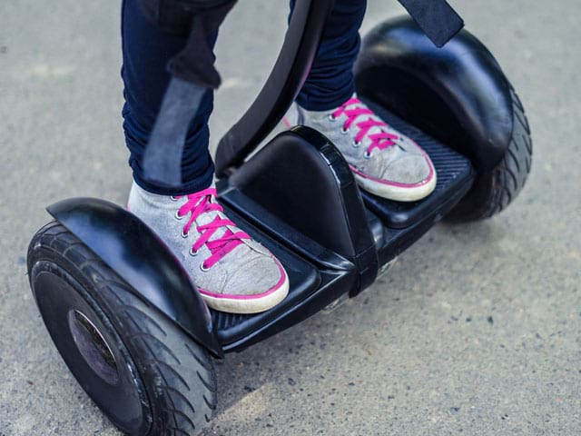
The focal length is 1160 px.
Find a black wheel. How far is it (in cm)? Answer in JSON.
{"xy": [501, 175], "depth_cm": 151.5}
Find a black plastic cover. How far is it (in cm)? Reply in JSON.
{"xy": [140, 263], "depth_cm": 122.0}
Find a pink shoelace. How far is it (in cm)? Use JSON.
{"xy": [210, 228], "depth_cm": 130.8}
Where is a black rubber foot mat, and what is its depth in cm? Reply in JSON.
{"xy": [445, 175], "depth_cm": 147.9}
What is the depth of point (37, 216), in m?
1.633
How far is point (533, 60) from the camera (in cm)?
202.2
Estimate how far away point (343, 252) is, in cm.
135.5
